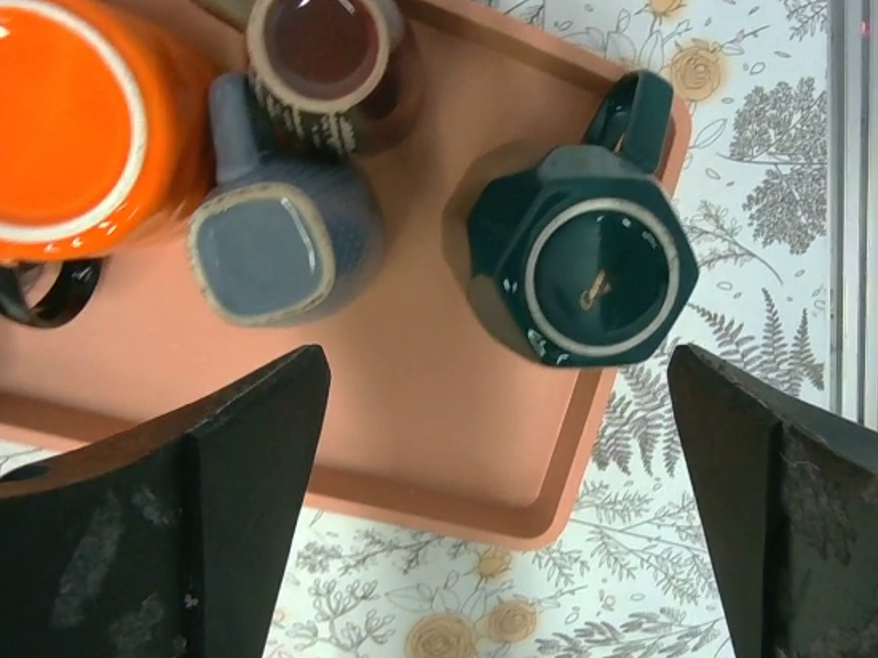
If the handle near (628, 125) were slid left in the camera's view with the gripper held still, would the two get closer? yes
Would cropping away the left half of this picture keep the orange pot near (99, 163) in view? no
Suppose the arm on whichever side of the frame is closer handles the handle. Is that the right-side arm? yes
